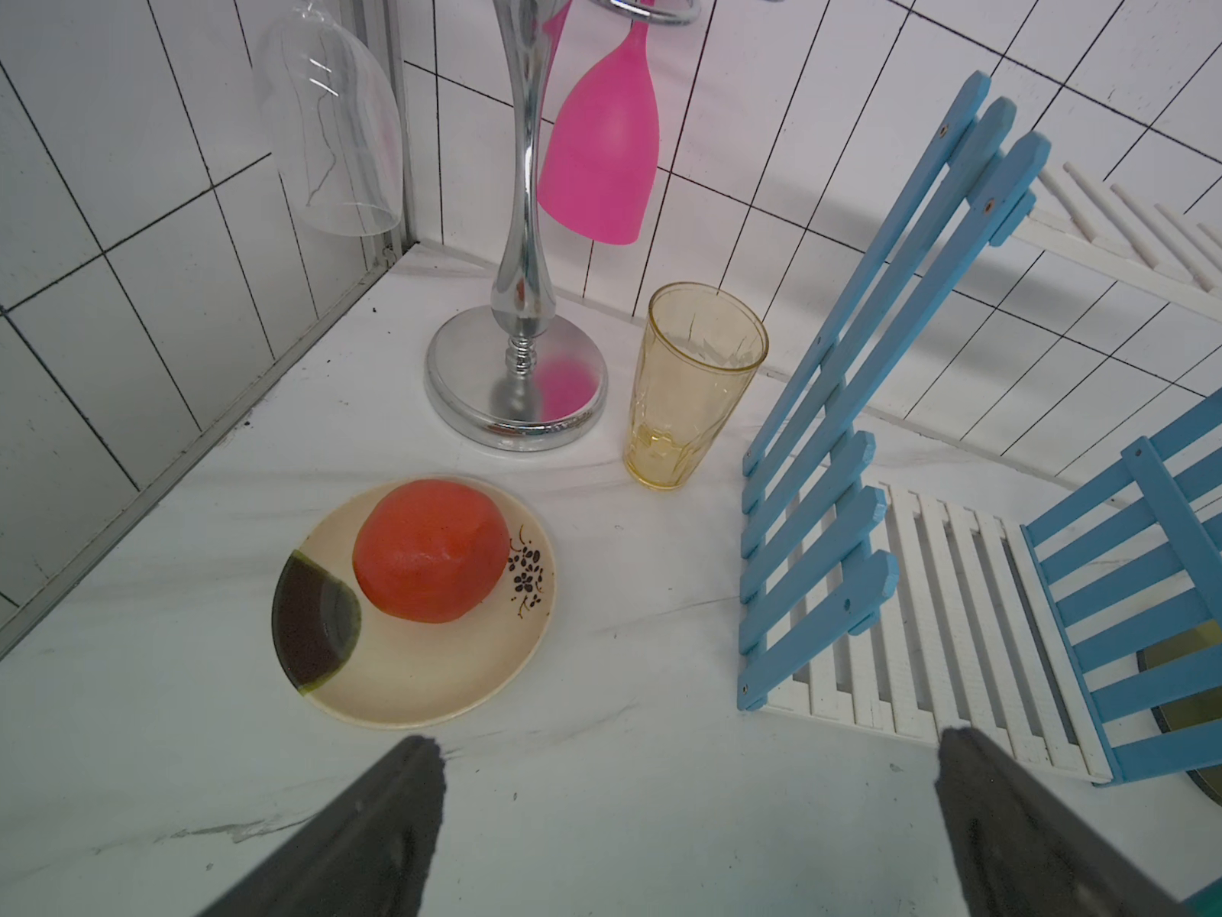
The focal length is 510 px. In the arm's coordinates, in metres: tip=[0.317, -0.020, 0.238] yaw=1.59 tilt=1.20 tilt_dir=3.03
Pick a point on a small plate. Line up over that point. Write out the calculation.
Small plate: pixel (389, 673)
Going straight down, the gripper lands at: (523, 862)
Gap right in the picture ≈ -0.088 m
Gap up in the picture ≈ 0.077 m
Picture right, in the arm's axes = (cos(yaw), sin(yaw)) = (cos(1.59), sin(1.59)) = (-0.019, 1.000)
Picture up, in the arm's axes = (-sin(yaw), cos(yaw)) = (-1.000, -0.019)
Move = gap right · picture right + gap up · picture up = -0.088 · (-0.019, 1.000) + 0.077 · (-1.000, -0.019) = (-0.075, -0.089) m
Goal = tip + move = (0.317, -0.020) + (-0.075, -0.089) = (0.242, -0.109) m
Length of the move = √((-0.075)² + (-0.089)²) = 0.116 m
Lined up before moving (within 0.02 m)? 0.116 ≥ 0.02, so no
